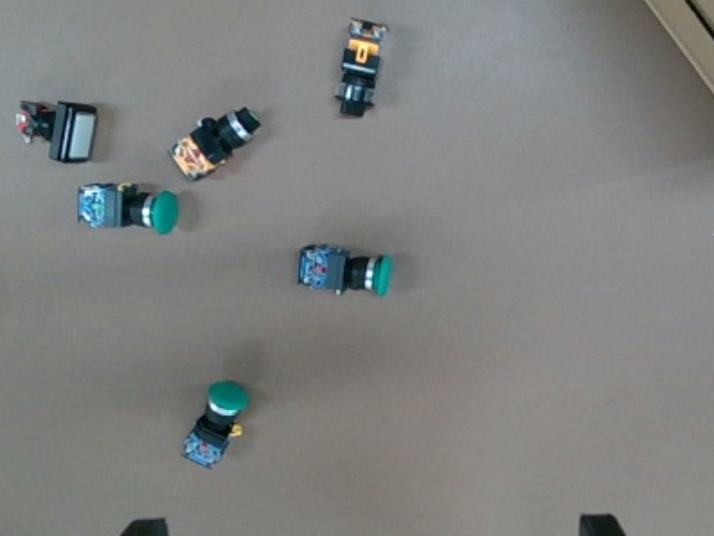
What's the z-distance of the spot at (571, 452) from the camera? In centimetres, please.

65.2cm

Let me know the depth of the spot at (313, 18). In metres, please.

0.594m

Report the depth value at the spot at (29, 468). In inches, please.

28.5in

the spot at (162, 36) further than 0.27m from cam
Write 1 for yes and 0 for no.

1

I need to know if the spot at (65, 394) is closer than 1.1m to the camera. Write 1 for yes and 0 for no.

1

